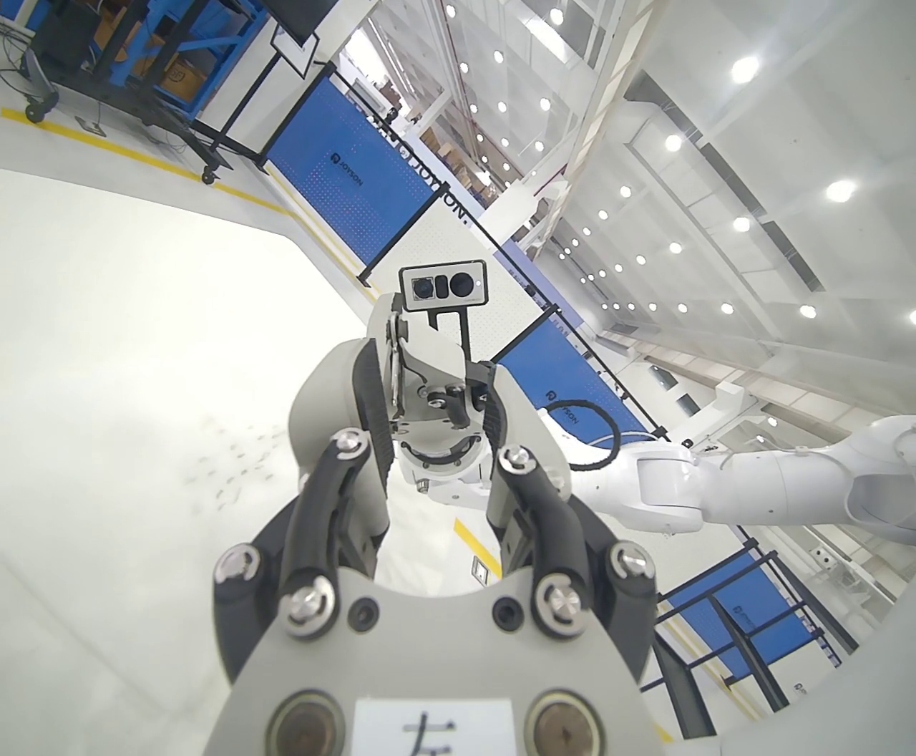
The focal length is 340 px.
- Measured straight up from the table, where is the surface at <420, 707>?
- It's 20.6 centimeters up.
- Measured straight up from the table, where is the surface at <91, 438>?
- It's 0.0 centimeters up.
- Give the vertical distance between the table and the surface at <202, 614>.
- It's 0.0 centimeters up.
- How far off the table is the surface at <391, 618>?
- It's 20.4 centimeters up.
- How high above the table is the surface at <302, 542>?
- It's 19.2 centimeters up.
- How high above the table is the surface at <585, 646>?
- Its height is 22.8 centimeters.
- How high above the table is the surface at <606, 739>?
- It's 22.6 centimeters up.
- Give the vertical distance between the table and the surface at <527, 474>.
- It's 23.1 centimeters up.
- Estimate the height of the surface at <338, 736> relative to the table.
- Its height is 19.7 centimeters.
